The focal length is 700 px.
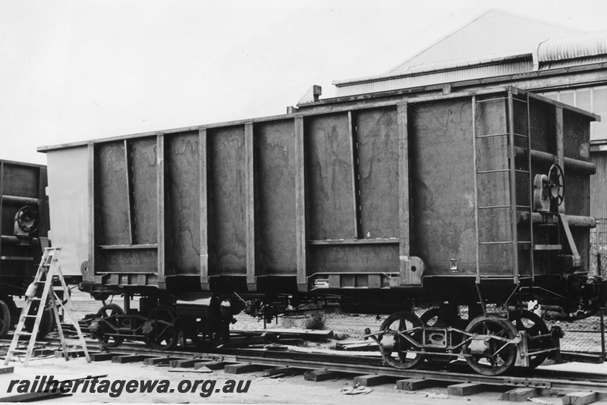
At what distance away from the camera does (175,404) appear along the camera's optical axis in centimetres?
782

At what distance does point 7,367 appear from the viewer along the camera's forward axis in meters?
9.95

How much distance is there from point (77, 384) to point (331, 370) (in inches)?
132

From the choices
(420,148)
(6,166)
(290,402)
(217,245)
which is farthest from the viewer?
(6,166)

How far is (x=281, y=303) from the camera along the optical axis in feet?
37.6

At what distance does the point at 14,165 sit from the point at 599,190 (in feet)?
60.2

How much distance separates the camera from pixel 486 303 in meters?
9.49

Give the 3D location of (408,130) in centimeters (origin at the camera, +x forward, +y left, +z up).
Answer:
(934, -141, 97)

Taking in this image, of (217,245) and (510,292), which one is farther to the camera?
(217,245)

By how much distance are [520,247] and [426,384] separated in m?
2.08

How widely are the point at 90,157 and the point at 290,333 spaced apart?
17.5 feet

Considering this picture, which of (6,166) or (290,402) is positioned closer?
(290,402)

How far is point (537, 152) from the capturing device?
30.6ft

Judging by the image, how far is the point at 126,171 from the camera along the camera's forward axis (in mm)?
12164

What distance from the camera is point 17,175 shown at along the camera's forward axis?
48.7 feet

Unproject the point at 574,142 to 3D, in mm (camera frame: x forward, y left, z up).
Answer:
(10453, -4068, 905)

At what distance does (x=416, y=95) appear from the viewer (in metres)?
24.4

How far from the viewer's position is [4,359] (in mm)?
11062

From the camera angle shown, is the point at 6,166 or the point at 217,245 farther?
the point at 6,166

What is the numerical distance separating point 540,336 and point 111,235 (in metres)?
7.41

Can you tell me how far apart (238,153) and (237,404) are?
176 inches

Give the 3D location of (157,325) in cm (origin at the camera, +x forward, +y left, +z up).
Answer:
(1199, 251, -212)

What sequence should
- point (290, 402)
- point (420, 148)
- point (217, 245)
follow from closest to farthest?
point (290, 402)
point (420, 148)
point (217, 245)
